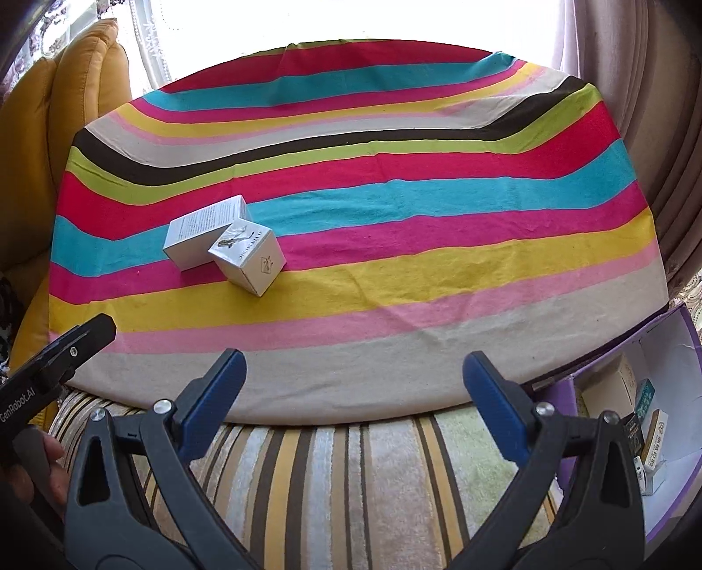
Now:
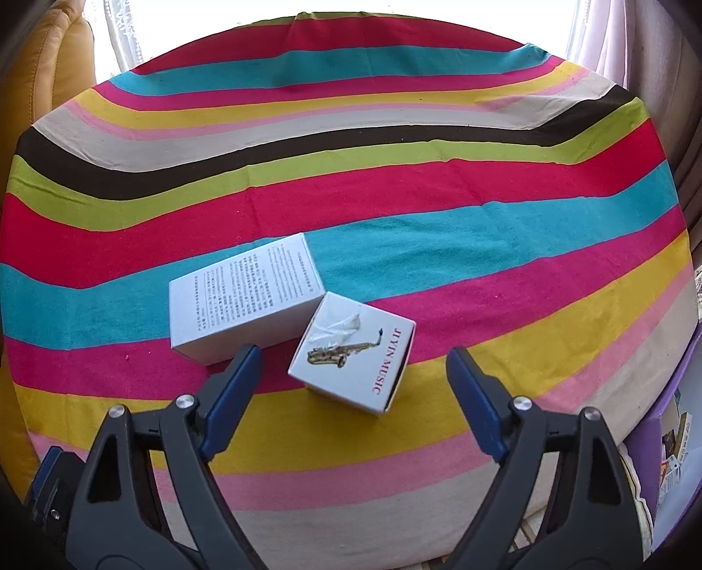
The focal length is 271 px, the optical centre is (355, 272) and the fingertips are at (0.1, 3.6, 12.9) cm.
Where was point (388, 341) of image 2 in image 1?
[254, 237]
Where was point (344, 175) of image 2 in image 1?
[293, 168]
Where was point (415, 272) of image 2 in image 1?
[312, 222]
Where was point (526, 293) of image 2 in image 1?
[395, 237]
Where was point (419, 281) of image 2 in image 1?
[312, 227]
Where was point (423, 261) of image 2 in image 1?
[320, 216]
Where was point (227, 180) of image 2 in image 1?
[220, 173]
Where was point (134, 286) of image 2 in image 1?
[150, 235]
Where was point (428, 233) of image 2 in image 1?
[331, 200]
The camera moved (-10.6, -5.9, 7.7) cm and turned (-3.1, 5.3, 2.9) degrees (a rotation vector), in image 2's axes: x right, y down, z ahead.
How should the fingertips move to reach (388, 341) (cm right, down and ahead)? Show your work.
In image 1: (254, 237)
Lens distortion: small
Without the rotation = (254, 237) rotated by (3.1, -5.3, -2.9) degrees = (221, 226)
Disparity in x = 221 − 388 = -167 px
Pixels from centre = 221 − 355 = -134 px
Depth = (focal length × move right − pixels from centre × move ahead) / disparity = (271 × (-10.6) − (-134) × 7.7) / (-167) = (-2872.6 − (-1031.8)) / (-167) = -1840.8 / (-167) = 11.0 cm
Right of the camera = (x − centre x) × depth / focal length = (388 − 355) × 11.0 / 271 = 1.3 cm
Down from the camera = (y − centre y) × depth / focal length = (341 − 272) × 11.0 / 271 = 2.8 cm
From the fingertips = (right, down, depth) − fingertips = (1.3, 2.8, 11.0) − (0.1, 3.6, 12.9) = (1.2, -0.8, -1.9) cm
Between the fingers? maybe
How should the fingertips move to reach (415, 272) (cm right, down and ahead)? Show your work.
In image 1: (312, 222)
Lens distortion: small
Without the rotation = (312, 222) rotated by (3.1, -5.3, -2.9) degrees = (282, 208)
Disparity in x = 282 − 415 = -133 px
Pixels from centre = 282 − 355 = -73 px
Depth = (focal length × move right − pixels from centre × move ahead) / disparity = (271 × (-10.6) − (-73) × 7.7) / (-133) = (-2872.6 − (-562.1)) / (-133) = -2310.5 / (-133) = 17.4 cm
Right of the camera = (x − centre x) × depth / focal length = (415 − 355) × 17.4 / 271 = 3.9 cm
Down from the camera = (y − centre y) × depth / focal length = (272 − 272) × 17.4 / 271 = 0.0 cm
From the fingertips = (right, down, depth) − fingertips = (3.9, 0.0, 17.4) − (0.1, 3.6, 12.9) = (3.8, -3.6, 4.5) cm
Between the fingers? no
